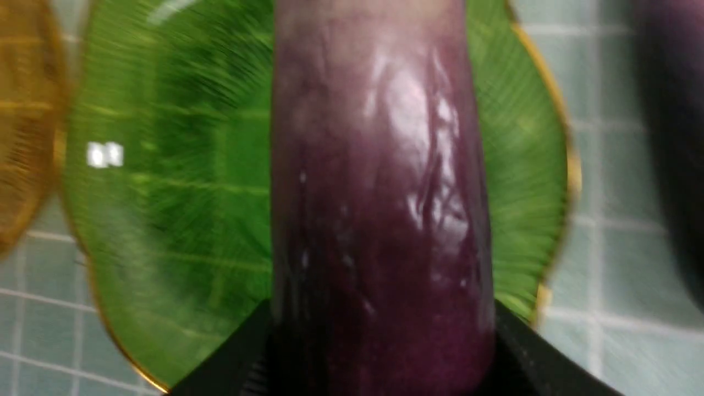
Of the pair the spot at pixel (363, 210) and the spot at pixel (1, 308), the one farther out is the spot at pixel (1, 308).
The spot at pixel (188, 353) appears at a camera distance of 24.9 cm.
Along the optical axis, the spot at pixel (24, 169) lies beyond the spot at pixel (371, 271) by 22.7 cm.
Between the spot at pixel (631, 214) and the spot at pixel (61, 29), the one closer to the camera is the spot at pixel (631, 214).
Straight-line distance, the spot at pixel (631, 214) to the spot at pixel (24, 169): 33.3 cm.
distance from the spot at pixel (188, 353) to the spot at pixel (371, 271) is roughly 20.3 cm
